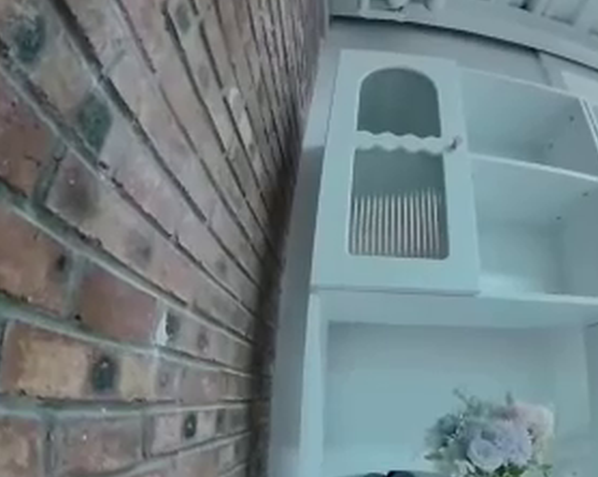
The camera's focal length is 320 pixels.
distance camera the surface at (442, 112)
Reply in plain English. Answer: Approximately 0.685m.
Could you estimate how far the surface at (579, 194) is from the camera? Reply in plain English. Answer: Estimated at 0.631m.
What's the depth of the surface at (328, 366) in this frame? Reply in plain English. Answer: It's 0.745m away.
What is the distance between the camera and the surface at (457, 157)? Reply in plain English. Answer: Roughly 0.622m.
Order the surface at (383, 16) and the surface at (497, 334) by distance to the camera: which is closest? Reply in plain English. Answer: I'd say the surface at (497, 334).
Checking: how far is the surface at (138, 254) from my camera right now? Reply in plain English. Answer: Somewhere near 0.313m.
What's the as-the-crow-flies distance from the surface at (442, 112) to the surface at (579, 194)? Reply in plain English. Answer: I get 0.405m.
